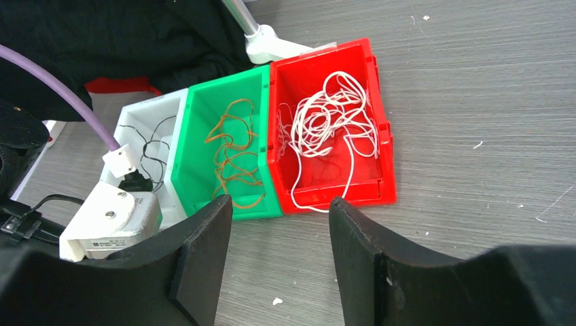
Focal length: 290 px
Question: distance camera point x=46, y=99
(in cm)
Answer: Its depth is about 42.2 cm.

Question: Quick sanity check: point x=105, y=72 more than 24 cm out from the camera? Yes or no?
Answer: yes

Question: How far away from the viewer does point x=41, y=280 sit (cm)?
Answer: Estimated at 3.7 cm.

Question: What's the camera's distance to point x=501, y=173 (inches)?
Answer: About 11.5 in from the camera.

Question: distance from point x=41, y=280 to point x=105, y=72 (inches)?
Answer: Best guess: 18.8 in.

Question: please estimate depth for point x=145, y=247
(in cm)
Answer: Roughly 8.1 cm from the viewpoint.

